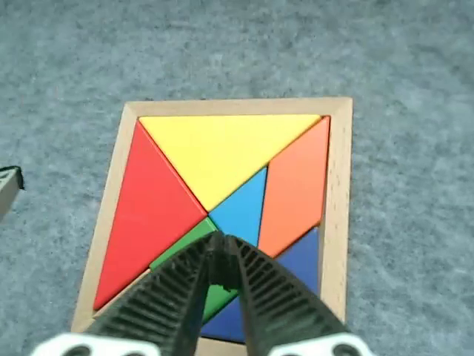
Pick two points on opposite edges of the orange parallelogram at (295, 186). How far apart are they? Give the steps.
Actual size ≈ 2.6 cm
Edges: (266, 182), (324, 190)
Size in the image = √((324 - 266)² + (190 - 182)²) = 59 px
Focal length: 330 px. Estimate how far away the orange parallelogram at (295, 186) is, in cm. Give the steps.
Depth = focal length × actual size / size in the image = 330 × 2.6 / 59 = 14.5 cm
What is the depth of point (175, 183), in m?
0.164
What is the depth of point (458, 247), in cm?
13.4
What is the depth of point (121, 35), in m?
0.216
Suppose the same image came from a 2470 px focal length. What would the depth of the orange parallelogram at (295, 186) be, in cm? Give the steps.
Depth = focal length × actual size / size in the image = 2470 × 2.6 / 59 = 108.8 cm
